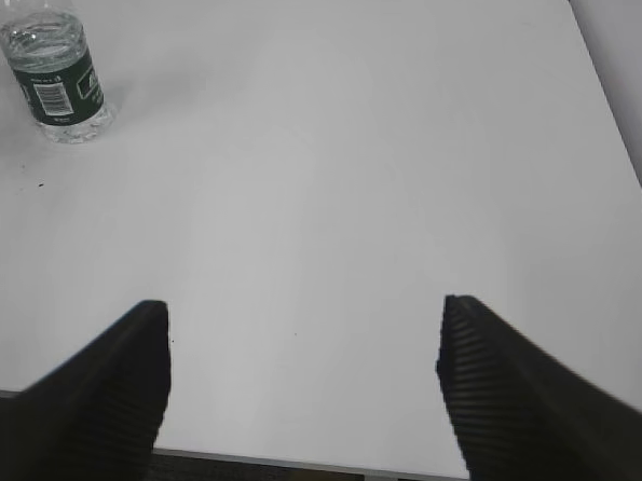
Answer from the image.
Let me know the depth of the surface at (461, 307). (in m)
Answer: 0.110 m
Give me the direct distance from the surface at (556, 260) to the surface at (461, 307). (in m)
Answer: 0.351 m
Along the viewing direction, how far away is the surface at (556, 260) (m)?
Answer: 0.424 m
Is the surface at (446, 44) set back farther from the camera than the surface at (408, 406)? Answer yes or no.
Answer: Yes
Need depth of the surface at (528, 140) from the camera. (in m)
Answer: 0.500 m
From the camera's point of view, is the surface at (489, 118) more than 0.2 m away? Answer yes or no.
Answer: Yes
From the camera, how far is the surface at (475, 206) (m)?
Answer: 0.448 m
